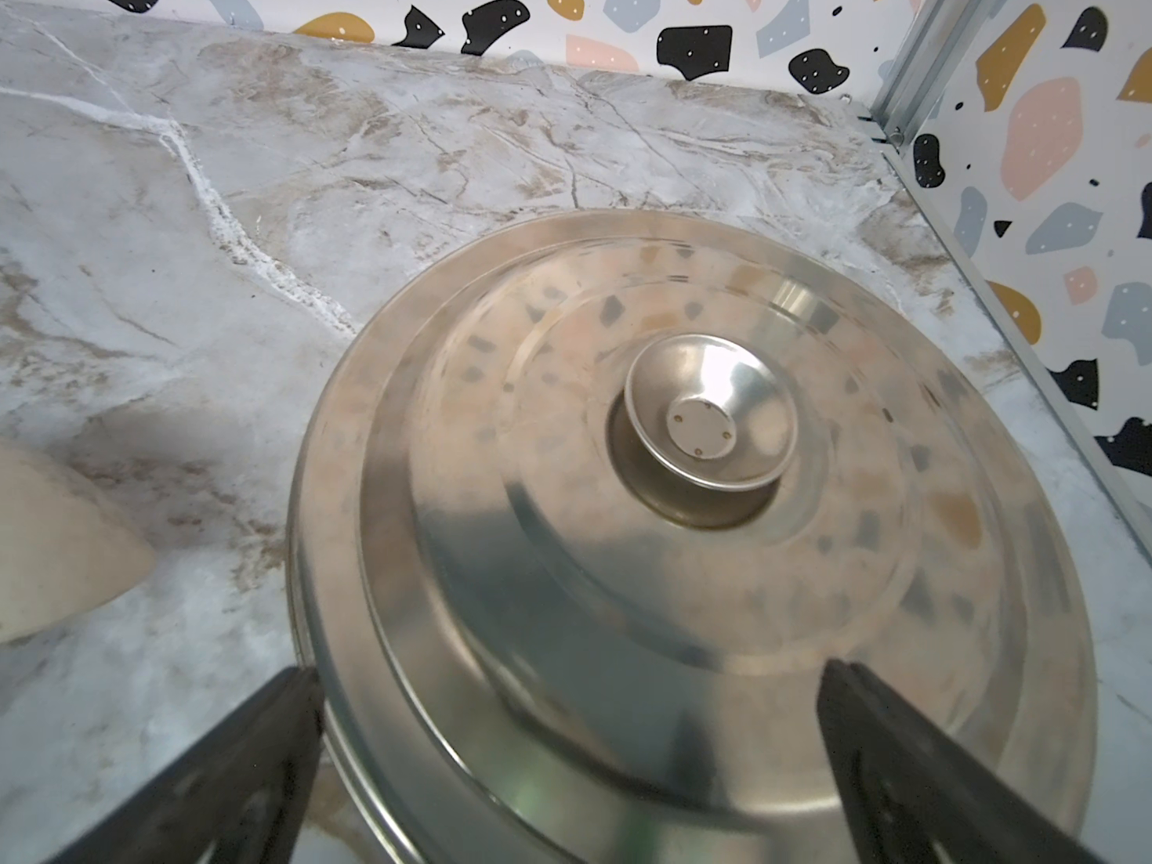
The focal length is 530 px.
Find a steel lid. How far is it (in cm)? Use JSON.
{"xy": [653, 477], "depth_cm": 16.2}
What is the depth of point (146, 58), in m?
0.302
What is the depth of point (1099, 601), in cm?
17.6
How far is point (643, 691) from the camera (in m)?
0.135
